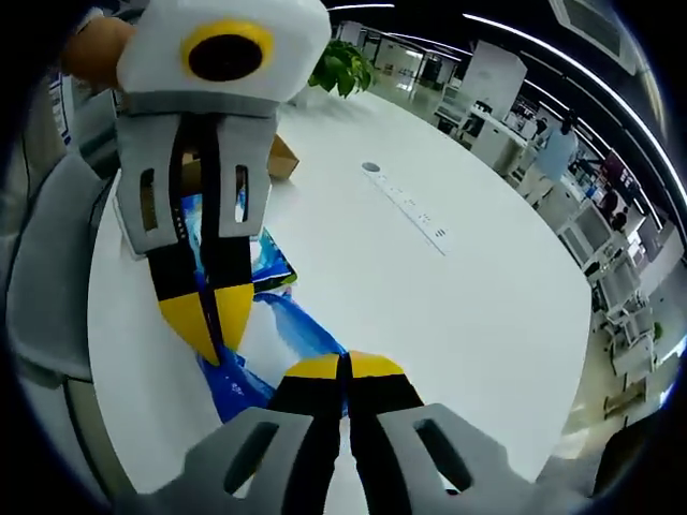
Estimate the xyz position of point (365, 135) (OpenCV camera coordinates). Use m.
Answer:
(0.060, -0.339, 0.587)

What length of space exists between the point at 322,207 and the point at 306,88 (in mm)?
554

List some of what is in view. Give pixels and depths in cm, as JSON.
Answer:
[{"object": "brown box", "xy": [281, 161], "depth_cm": 33.2}, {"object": "plant", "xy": [345, 67], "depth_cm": 51.6}]

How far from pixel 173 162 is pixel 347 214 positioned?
30.1 cm

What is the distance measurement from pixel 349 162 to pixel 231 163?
41.6 cm

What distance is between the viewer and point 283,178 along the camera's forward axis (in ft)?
1.28

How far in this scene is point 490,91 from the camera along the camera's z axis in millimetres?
3207

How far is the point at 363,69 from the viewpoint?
0.58m

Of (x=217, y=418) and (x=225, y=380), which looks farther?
(x=217, y=418)

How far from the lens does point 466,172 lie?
0.60 meters

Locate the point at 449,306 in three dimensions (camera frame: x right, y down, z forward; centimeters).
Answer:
(14.7, 7.4, 29.0)

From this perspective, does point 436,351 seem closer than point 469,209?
Yes

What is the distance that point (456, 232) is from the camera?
0.40 meters

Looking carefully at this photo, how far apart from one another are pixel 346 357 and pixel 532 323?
40.1 cm

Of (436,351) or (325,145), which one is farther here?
(325,145)

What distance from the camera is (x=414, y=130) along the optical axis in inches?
28.90

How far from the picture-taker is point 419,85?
4.39 meters

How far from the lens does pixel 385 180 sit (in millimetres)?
449
